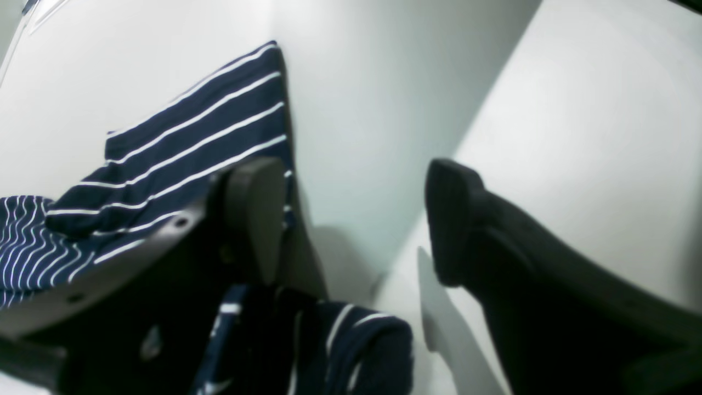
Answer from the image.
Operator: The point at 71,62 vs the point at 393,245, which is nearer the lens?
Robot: the point at 393,245
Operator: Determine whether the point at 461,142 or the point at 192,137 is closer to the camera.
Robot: the point at 461,142
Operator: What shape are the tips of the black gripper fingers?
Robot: rounded
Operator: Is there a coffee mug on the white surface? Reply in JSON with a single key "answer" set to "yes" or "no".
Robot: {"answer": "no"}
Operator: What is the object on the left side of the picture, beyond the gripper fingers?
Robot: dark blue striped fabric
